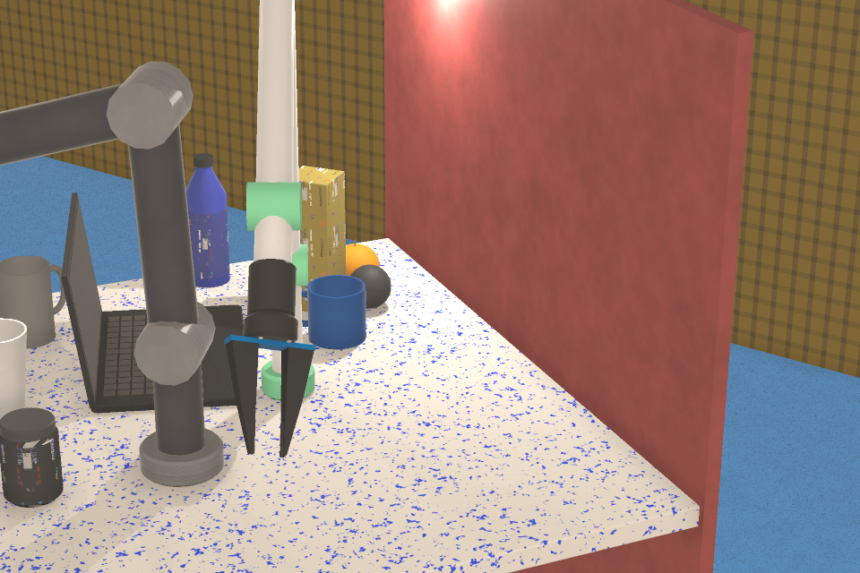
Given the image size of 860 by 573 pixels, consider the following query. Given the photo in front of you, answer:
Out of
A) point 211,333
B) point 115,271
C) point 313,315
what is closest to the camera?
point 211,333

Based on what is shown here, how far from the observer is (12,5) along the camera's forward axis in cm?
597.8

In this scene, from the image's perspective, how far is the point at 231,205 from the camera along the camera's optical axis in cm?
569.5

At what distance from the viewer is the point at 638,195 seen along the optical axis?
7.435ft

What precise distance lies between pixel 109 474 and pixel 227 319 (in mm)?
460

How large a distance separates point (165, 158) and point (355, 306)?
0.568m

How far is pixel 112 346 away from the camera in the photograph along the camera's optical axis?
2.637 metres

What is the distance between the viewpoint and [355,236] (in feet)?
17.849

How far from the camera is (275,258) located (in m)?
2.069

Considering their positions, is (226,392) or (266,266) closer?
(266,266)

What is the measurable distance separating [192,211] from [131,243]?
2648mm

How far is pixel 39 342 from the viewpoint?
2.661 m

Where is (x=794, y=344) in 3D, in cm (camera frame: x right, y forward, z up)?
(92.8, 469.1, -14.7)

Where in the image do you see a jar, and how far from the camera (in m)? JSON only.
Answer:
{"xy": [30, 457], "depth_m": 2.209}

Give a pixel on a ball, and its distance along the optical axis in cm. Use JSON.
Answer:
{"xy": [374, 285], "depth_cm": 275.4}

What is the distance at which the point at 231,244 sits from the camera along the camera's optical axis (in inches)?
213.11

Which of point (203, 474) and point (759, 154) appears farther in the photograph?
point (759, 154)

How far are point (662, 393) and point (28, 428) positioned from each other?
2.547 ft

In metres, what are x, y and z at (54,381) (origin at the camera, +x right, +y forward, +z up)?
(-0.522, 2.559, -0.133)
